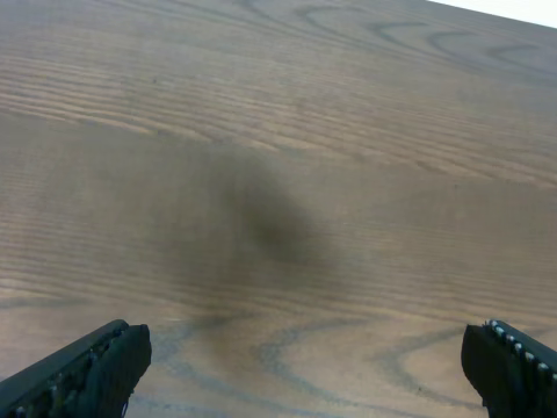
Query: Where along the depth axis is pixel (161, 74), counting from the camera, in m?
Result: Its depth is about 0.46 m.
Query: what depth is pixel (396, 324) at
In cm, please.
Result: 35 cm or so.
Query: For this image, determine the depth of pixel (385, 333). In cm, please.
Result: 35 cm from the camera.
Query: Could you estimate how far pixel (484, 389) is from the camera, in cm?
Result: Close to 9 cm.
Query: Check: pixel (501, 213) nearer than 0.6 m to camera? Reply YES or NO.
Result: YES
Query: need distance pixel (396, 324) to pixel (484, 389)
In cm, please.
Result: That's roughly 27 cm.
